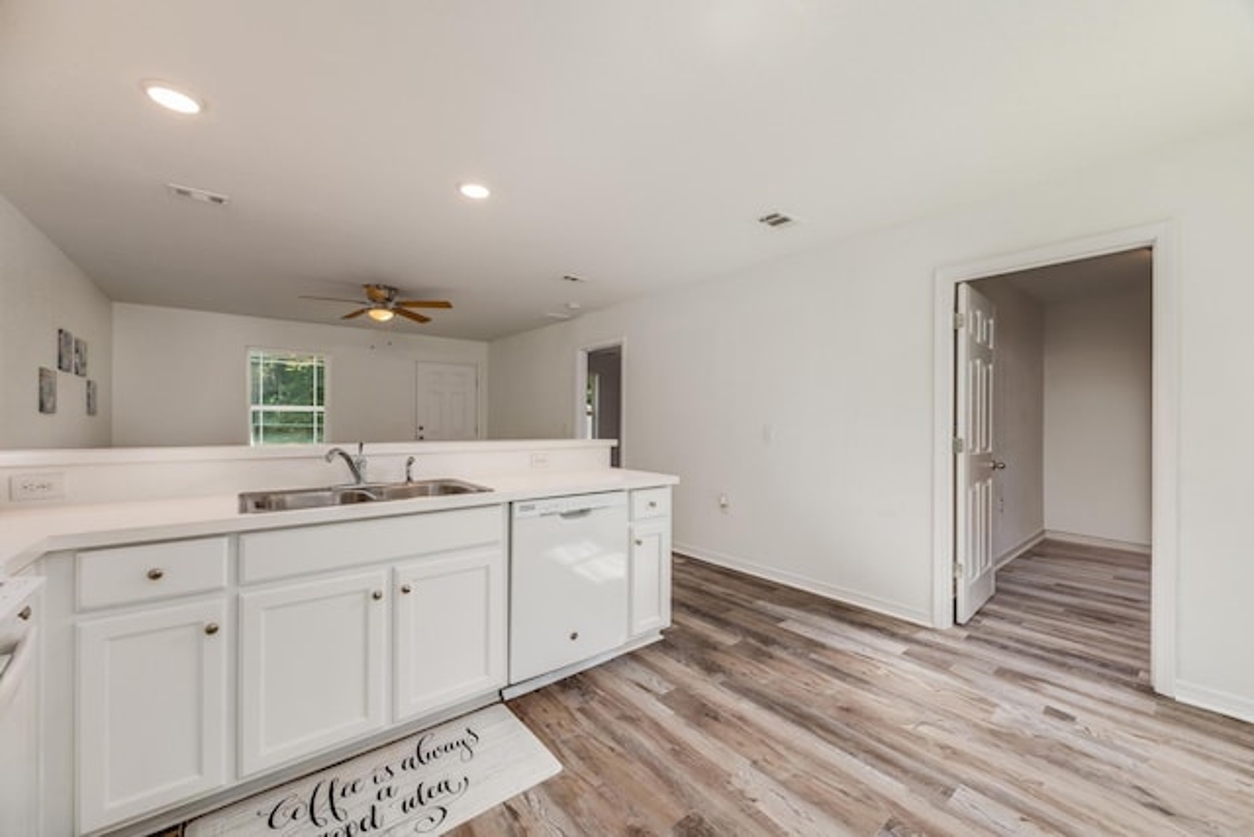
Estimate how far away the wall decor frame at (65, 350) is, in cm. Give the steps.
Edges: (65, 329), (65, 372)
Physical size ≈ 30.3 cm
Size in pixels = 372 − 329 = 43 px
Focal length ≈ 510 px
Distance from the camera = focal length × physical size / size in pixels = 510 × 30.3 / 43 = 359.4 cm
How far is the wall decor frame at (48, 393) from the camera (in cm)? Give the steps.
Edges: (47, 367), (47, 414)
Physical size ≈ 30.4 cm
Size in pixels = 414 − 367 = 47 px
Distance from the camera = focal length × physical size / size in pixels = 510 × 30.4 / 47 = 329.9 cm
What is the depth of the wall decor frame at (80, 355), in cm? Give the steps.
Edges: (81, 338), (80, 376)
Physical size ≈ 29.6 cm
Size in pixels = √((81 − 80)² + (376 − 338)²) = 38 px
Distance from the camera = focal length × physical size / size in pixels = 510 × 29.6 / 38 = 397.3 cm
